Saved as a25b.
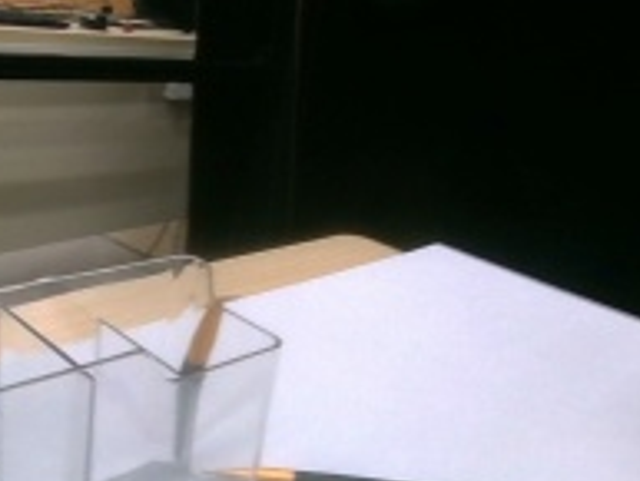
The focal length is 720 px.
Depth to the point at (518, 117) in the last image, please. 1.38 meters.
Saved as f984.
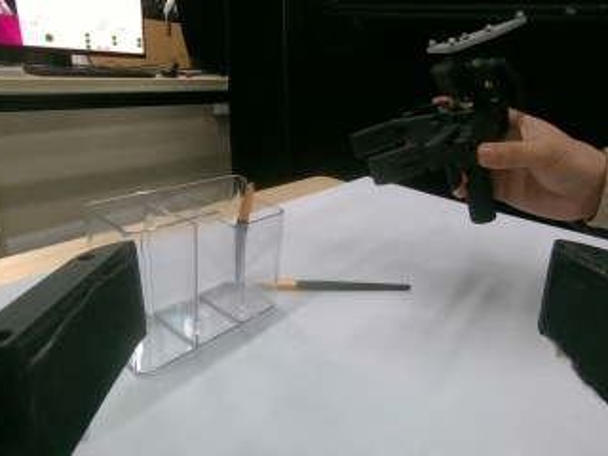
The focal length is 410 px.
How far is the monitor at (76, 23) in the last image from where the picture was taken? 1.55 meters.
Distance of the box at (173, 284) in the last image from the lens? 0.25 meters.
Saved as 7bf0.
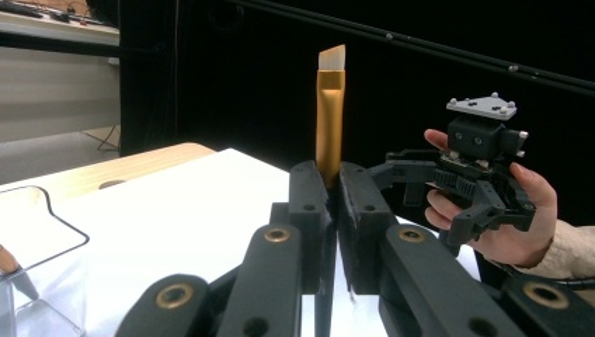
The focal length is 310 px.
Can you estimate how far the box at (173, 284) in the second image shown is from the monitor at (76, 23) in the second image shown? 1.71 meters.
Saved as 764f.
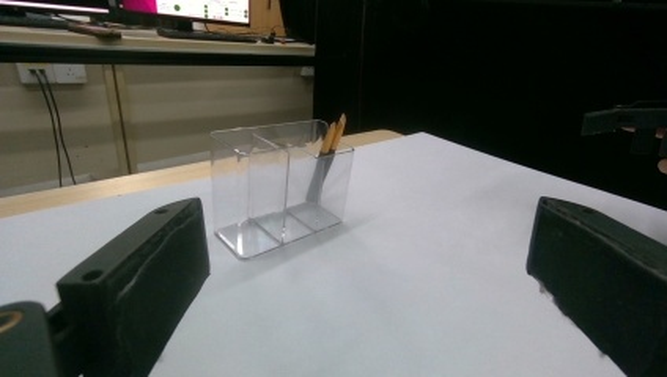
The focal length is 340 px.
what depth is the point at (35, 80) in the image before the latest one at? 1.28 meters.
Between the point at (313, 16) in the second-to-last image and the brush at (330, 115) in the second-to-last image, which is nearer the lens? The brush at (330, 115) in the second-to-last image.
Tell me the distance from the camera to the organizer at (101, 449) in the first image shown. 0.21 meters.
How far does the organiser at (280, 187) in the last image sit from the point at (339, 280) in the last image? 0.09 meters.
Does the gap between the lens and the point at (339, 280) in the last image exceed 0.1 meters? Yes.
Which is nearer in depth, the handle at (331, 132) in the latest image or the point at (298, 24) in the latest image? The handle at (331, 132) in the latest image.
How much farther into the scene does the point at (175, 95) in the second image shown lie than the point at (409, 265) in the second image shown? 0.78 meters.
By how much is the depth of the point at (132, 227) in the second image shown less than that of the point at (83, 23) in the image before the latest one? 1.21 meters.
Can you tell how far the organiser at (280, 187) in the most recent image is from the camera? 0.29 meters.
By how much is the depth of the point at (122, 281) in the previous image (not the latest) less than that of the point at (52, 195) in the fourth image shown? 0.13 meters.
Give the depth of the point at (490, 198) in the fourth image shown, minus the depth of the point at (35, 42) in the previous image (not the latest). -0.39 meters.
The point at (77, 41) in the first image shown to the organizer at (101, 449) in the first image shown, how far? 1.50 meters.
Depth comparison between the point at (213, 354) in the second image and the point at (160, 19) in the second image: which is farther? The point at (160, 19) in the second image.
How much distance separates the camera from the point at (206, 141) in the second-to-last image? 1.58 meters.
